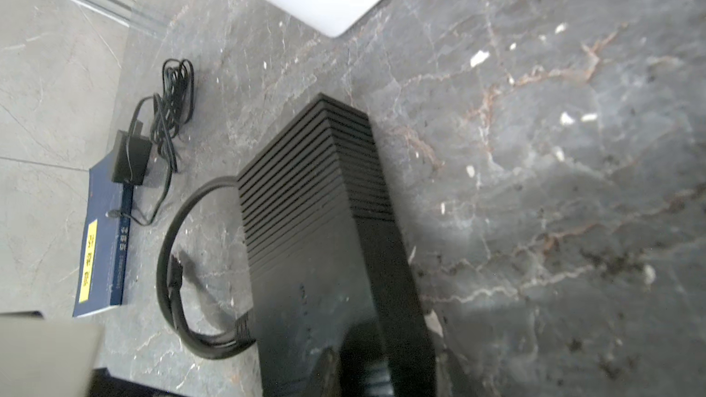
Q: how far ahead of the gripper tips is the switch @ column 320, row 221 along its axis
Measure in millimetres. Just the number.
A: 31
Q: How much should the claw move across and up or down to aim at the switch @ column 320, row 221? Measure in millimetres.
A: left: 23, then up: 28
